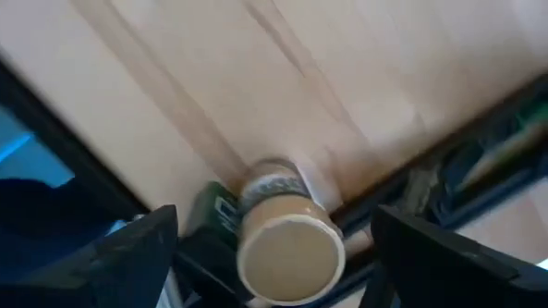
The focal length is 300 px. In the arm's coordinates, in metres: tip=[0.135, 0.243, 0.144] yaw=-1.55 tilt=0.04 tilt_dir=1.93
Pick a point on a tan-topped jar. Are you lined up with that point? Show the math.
Tan-topped jar: pixel (286, 249)
Going straight down, the gripper lands at: (272, 122)
Offset right in the picture: about 0.007 m
Offset up in the picture: about -0.044 m
Picture right, in the arm's axes = (cos(yaw), sin(yaw)) = (cos(-1.55), sin(-1.55)) = (0.021, -1.000)
Picture up, in the arm's axes = (-sin(yaw), cos(yaw)) = (1.000, 0.021)
Move = offset right * picture right + offset up * picture up = 0.007 * (0.021, -1.000) + (-0.044) * (1.000, 0.021) = (-0.044, -0.008) m
New position = tip + move = (0.135, 0.243) + (-0.044, -0.008) = (0.091, 0.235) m
Distance to move = sqrt((-0.044)^2 + (-0.008)^2) = 0.045 m
Lined up (within 0.02 m)? 0.045 >= 0.02, so no
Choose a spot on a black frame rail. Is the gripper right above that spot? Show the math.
Black frame rail: pixel (356, 215)
Going straight down, the gripper lands at: (272, 122)
Offset right in the picture: about 0.074 m
Offset up in the picture: about -0.077 m
Picture right, in the arm's axes = (cos(yaw), sin(yaw)) = (cos(-1.55), sin(-1.55)) = (0.021, -1.000)
Picture up, in the arm's axes = (-sin(yaw), cos(yaw)) = (1.000, 0.021)
Move = offset right * picture right + offset up * picture up = 0.074 * (0.021, -1.000) + (-0.077) * (1.000, 0.021) = (-0.075, -0.076) m
New position = tip + move = (0.135, 0.243) + (-0.075, -0.076) = (0.060, 0.167) m
Distance to move = sqrt((-0.075)^2 + (-0.076)^2) = 0.107 m
Lined up (within 0.02 m)? 0.107 >= 0.02, so no
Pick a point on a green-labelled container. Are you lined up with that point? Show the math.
Green-labelled container: pixel (217, 212)
Going straight down, the gripper lands at: (272, 122)
Offset right in the picture: about -0.040 m
Offset up in the picture: about -0.055 m
Picture right, in the arm's axes = (cos(yaw), sin(yaw)) = (cos(-1.55), sin(-1.55)) = (0.021, -1.000)
Picture up, in the arm's axes = (-sin(yaw), cos(yaw)) = (1.000, 0.021)
Move = offset right * picture right + offset up * picture up = -0.040 * (0.021, -1.000) + (-0.055) * (1.000, 0.021) = (-0.056, 0.039) m
New position = tip + move = (0.135, 0.243) + (-0.056, 0.039) = (0.079, 0.282) m
Distance to move = sqrt((-0.056)^2 + 0.039^2) = 0.068 m
Lined up (within 0.02 m)? 0.068 >= 0.02, so no
